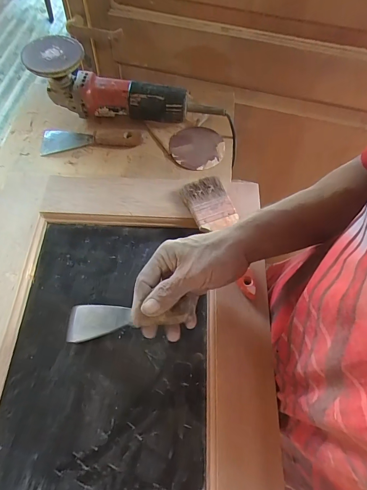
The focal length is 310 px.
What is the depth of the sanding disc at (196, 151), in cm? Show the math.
Endpoints: (168, 148), (224, 148)
True size ≈ 10.1 cm
Apparent size = 224 - 168 = 56 px
Depth = focal length · true size / apparent size = 310 · 10.1 / 56 = 55.9 cm
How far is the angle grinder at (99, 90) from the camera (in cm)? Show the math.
Endpoints: (23, 48), (183, 121)
True size ≈ 31.1 cm
Apparent size = √((183 - 23)² + (121 - 48)²) = 176 px
Depth = focal length · true size / apparent size = 310 · 31.1 / 176 = 54.8 cm
